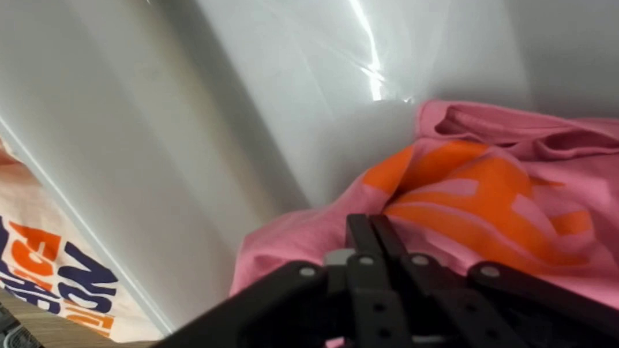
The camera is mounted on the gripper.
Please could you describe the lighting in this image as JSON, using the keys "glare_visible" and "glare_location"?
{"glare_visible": true, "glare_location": "shiny grey surface near the top"}
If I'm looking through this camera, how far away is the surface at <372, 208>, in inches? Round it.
The camera's distance to the surface at <372, 208> comes out to 7 inches.
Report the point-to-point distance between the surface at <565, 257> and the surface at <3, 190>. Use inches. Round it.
The distance separating the surface at <565, 257> and the surface at <3, 190> is roughly 13 inches.
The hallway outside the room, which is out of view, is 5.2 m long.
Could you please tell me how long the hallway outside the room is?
The hallway outside the room is 5.2 m long.
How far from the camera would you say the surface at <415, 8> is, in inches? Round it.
In camera coordinates, the surface at <415, 8> has a depth of 7 inches.
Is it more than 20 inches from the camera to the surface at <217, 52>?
no
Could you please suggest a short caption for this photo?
Gripper over pink and orange fabric
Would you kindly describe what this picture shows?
A dark gripper is positioned over a crumpled pink and orange fabric in a smooth, pale grey container, with another printed fabric visible outside it at the left.
